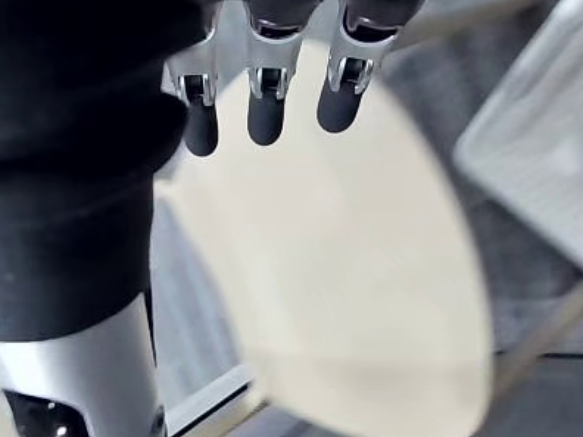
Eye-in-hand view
What depth does the camera see the spot at (x=551, y=150) at? Roughly is fine. Tell me briefly. The spot at (x=551, y=150) sits about 62 centimetres away.
What is the true 3D distance from the spot at (x=287, y=65) to the spot at (x=124, y=421)? Roughly is fine. Tell me briefly. They're about 13 centimetres apart.
From this vantage point, how far off is the spot at (x=58, y=144)? Roughly is fine. Tell me briefly. Depth: 5 centimetres.
